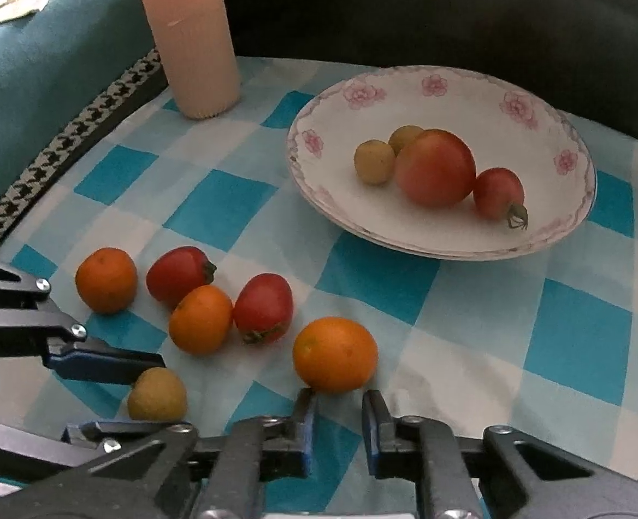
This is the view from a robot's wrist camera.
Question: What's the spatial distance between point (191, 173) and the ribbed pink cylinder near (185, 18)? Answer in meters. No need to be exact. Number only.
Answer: 0.12

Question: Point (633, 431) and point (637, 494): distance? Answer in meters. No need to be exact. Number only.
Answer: 0.13

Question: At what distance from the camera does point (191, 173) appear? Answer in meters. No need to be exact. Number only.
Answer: 0.27

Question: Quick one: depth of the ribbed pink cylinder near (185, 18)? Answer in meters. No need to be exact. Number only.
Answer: 0.24

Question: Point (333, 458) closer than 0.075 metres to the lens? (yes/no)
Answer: no

